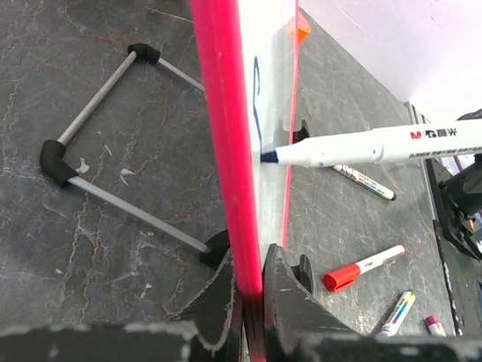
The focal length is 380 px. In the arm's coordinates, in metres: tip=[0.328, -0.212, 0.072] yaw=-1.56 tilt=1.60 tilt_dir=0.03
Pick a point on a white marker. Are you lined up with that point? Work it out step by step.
White marker: pixel (398, 143)
Going straight down, the gripper lands at: (255, 253)
Error right in the picture ≈ 0.003 m
Error up in the picture ≈ -0.002 m
Picture right, in the arm's axes = (cos(yaw), sin(yaw)) = (cos(-1.56), sin(-1.56)) = (0.011, -1.000)
Picture up, in the arm's axes = (-sin(yaw), cos(yaw)) = (1.000, 0.011)
Move = error right · picture right + error up · picture up = 0.003 · (0.011, -1.000) + (-0.002) · (1.000, 0.011) = (-0.002, -0.003) m
Target = tip + move = (0.328, -0.212) + (-0.002, -0.003) = (0.326, -0.215) m
Length of the move = √((-0.002)² + (-0.003)²) = 0.004 m
Lined up (within 0.02 m)? 0.004 < 0.02, so yes
